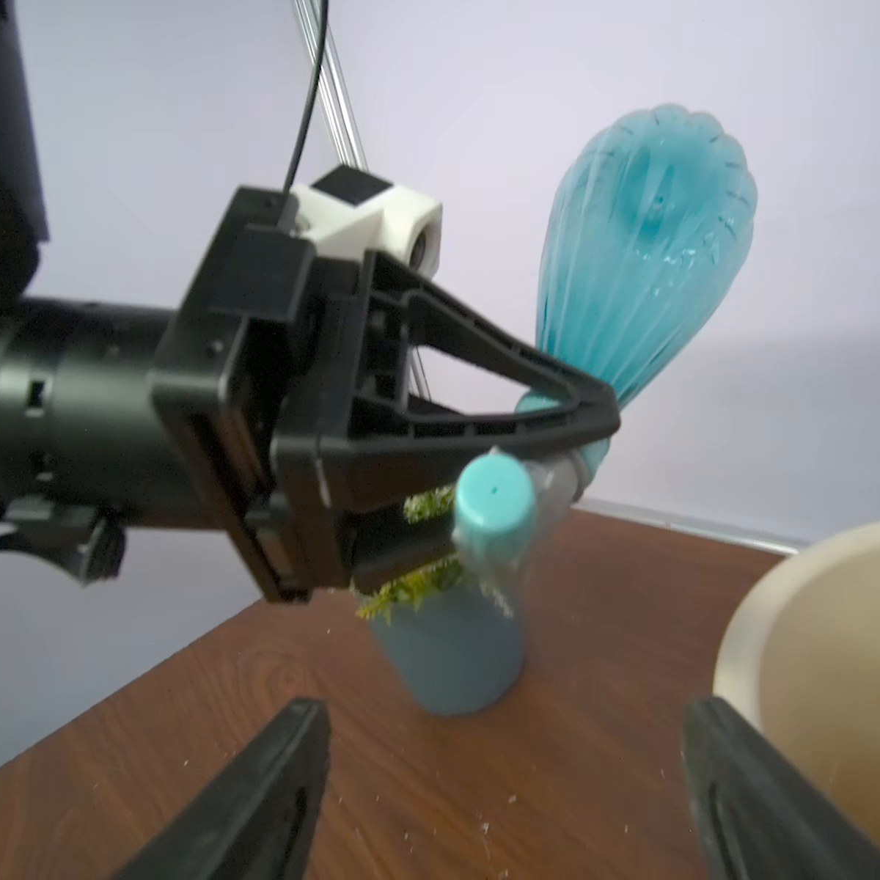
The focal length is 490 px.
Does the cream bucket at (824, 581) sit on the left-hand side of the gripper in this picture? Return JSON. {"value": false}
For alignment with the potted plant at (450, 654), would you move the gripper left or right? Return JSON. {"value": "left"}
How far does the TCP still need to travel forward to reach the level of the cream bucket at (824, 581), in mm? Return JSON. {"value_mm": 95}
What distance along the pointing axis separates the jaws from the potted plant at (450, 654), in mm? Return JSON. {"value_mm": 205}
